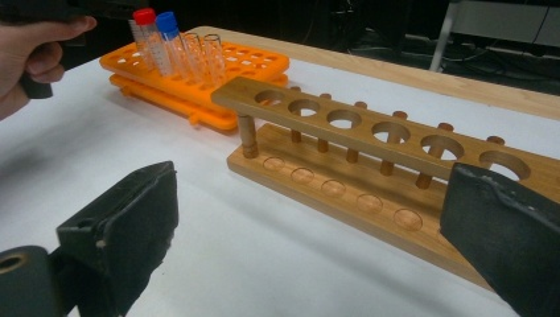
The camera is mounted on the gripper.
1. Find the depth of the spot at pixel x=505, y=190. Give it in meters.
0.068
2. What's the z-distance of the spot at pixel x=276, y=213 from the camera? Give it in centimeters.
24.2
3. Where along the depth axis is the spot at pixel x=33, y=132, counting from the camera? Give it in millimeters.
357
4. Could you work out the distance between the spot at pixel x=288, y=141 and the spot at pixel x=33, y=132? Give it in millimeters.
325
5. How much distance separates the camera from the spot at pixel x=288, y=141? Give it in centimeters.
28.5
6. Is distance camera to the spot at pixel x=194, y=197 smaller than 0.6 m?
Yes
